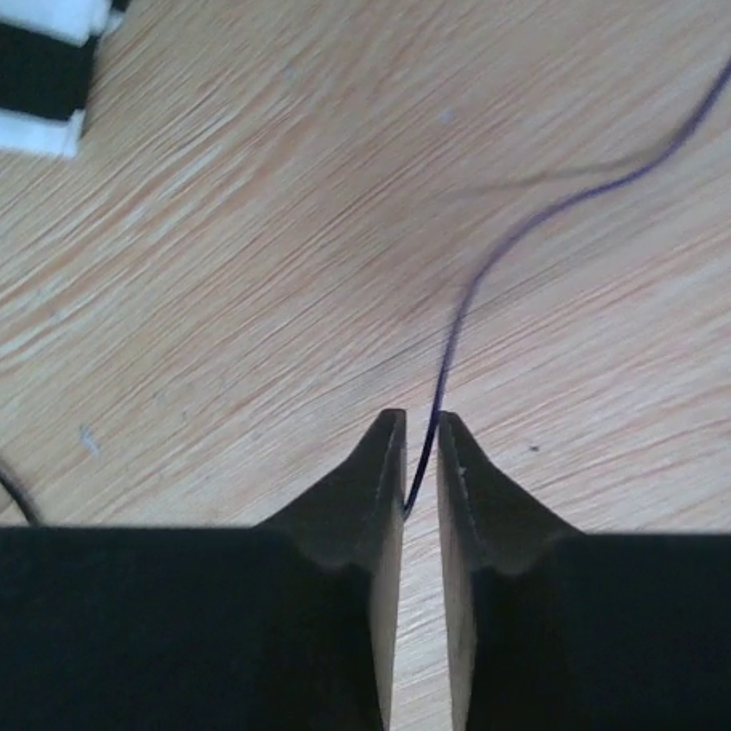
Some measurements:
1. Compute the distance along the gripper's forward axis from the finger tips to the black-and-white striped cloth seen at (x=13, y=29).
About 5.6 centimetres, forward only.
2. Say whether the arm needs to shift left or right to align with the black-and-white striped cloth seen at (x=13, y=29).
Left, as far as I can tell.
